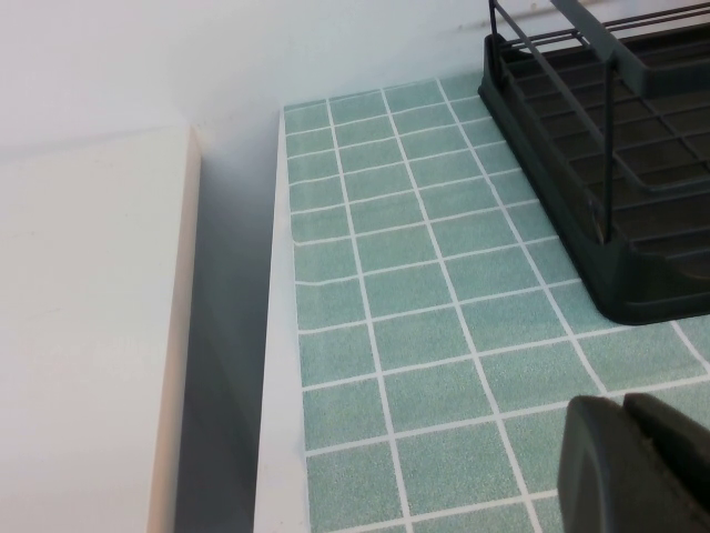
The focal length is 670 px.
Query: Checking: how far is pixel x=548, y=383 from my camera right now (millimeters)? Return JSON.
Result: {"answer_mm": 323}
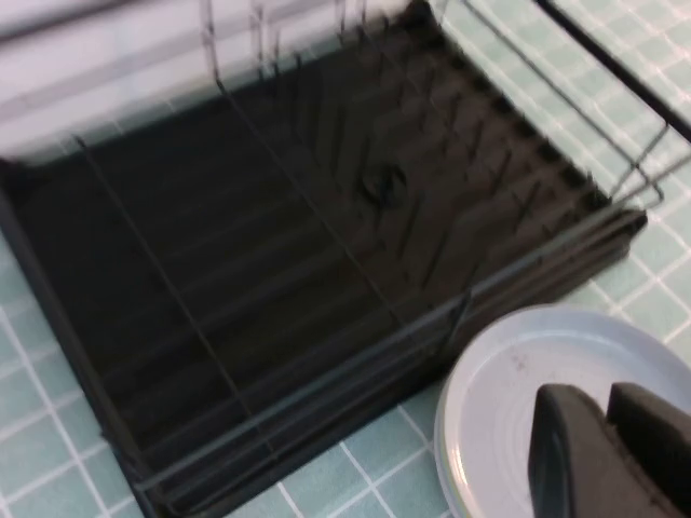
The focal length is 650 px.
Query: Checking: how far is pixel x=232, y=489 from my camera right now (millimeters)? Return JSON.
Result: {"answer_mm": 405}
